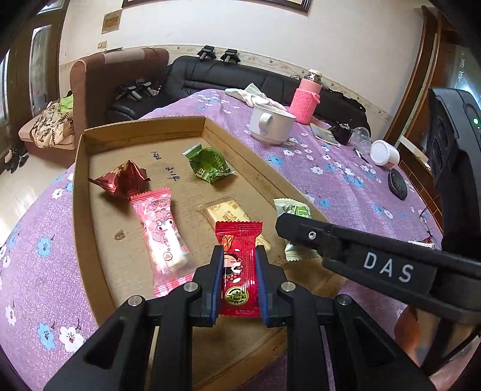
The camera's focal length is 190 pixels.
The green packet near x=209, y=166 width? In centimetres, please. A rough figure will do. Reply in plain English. 4 centimetres, roughly.
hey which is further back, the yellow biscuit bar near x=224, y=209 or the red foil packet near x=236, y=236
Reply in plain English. The yellow biscuit bar lies farther out.
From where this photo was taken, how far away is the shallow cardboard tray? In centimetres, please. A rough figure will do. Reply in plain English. About 10 centimetres from the camera.
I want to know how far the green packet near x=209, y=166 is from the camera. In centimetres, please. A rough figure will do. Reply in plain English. The green packet near x=209, y=166 sits about 21 centimetres away.
